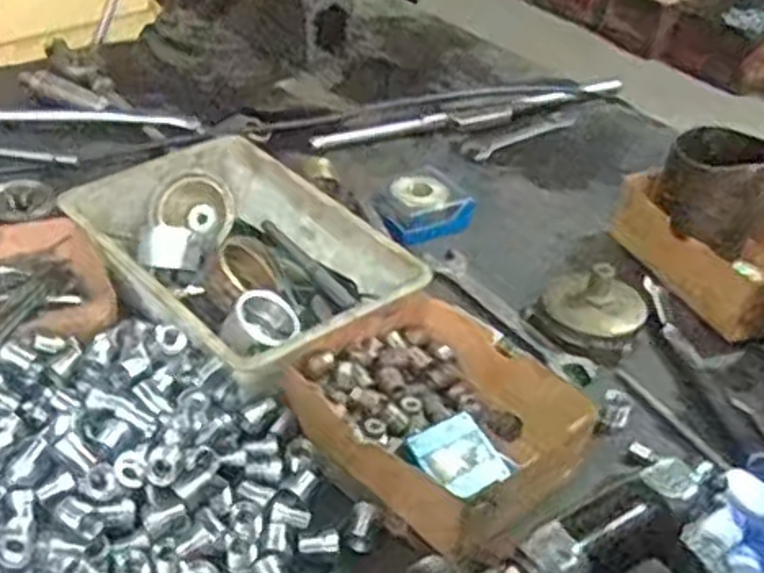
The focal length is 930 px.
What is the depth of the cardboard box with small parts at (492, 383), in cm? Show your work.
Edge pixels: (325, 338), (551, 500)
Actual size ≈ 18.1 cm
Size in pixels = sqrt((551 - 325)^2 + (500 - 338)^2) = 278 px
Depth = focal length * actual size / size in pixels = 930 * 18.1 / 278 = 60.6 cm
